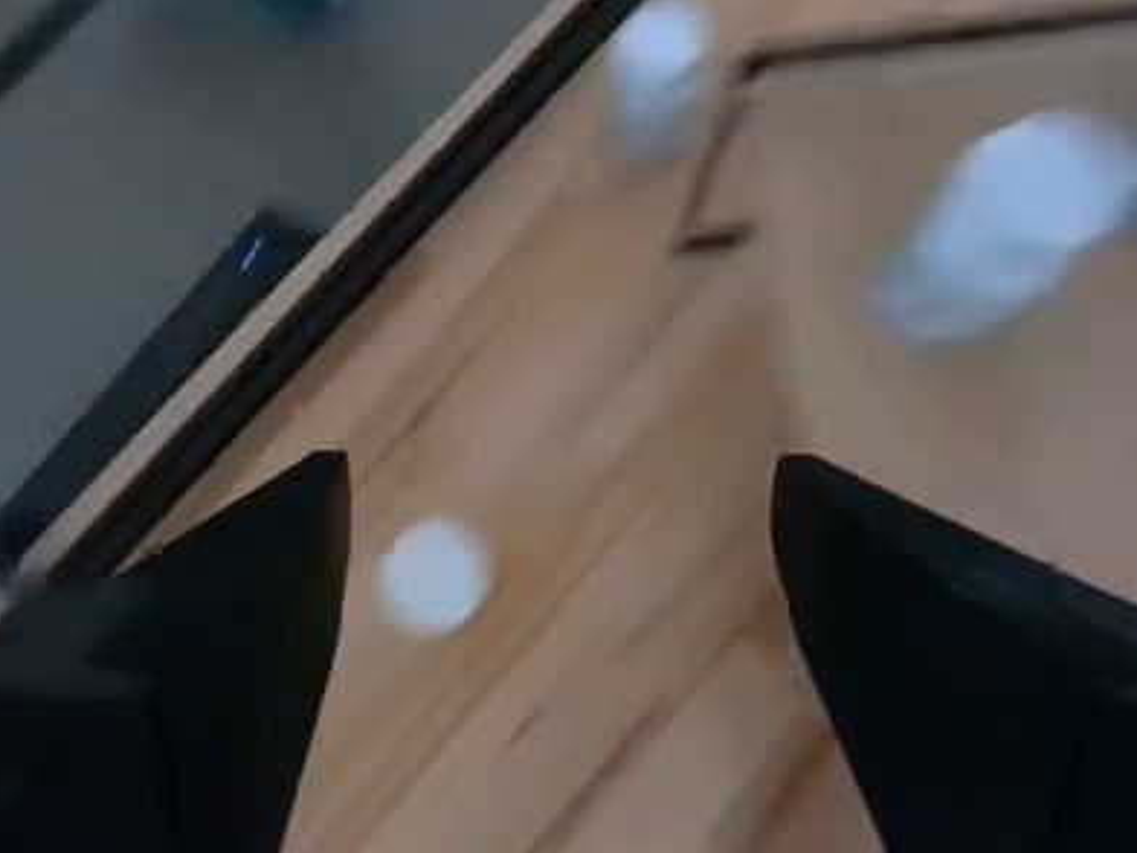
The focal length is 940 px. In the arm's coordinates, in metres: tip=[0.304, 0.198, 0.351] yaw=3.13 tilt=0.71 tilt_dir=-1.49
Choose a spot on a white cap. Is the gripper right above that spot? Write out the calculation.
White cap: at (439, 570)
Going straight down, the gripper lands at: (578, 645)
Offset right in the picture ≈ -0.057 m
Offset up in the picture ≈ 0.027 m
Picture right, in the arm's axes = (cos(yaw), sin(yaw)) = (cos(3.13), sin(3.13)) = (-1.000, 0.012)
Picture up, in the arm's axes = (-sin(yaw), cos(yaw)) = (-0.012, -1.000)
Move = offset right × picture right + offset up × picture up = -0.057 × (-1.000, 0.012) + 0.027 × (-0.012, -1.000) = (0.057, -0.028) m
Goal = tip + move = (0.304, 0.198) + (0.057, -0.028) = (0.361, 0.170) m
Distance to move = √(0.057² + (-0.028)²) = 0.064 m
Lined up (within 0.02 m)? 0.064 ≥ 0.02, so no
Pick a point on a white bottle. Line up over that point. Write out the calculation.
White bottle: at (656, 59)
Going straight down, the gripper lands at: (578, 645)
Offset right in the picture ≈ 0.043 m
Offset up in the picture ≈ 0.254 m
Picture right, in the arm's axes = (cos(yaw), sin(yaw)) = (cos(3.13), sin(3.13)) = (-1.000, 0.012)
Picture up, in the arm's axes = (-sin(yaw), cos(yaw)) = (-0.012, -1.000)
Move = offset right × picture right + offset up × picture up = 0.043 × (-1.000, 0.012) + 0.254 × (-0.012, -1.000) = (-0.046, -0.253) m
Goal = tip + move = (0.304, 0.198) + (-0.046, -0.253) = (0.258, -0.055) m
Distance to move = √((-0.046)² + (-0.253)²) = 0.257 m
Already lined up (within 0.02 m)? 0.257 ≥ 0.02, so no
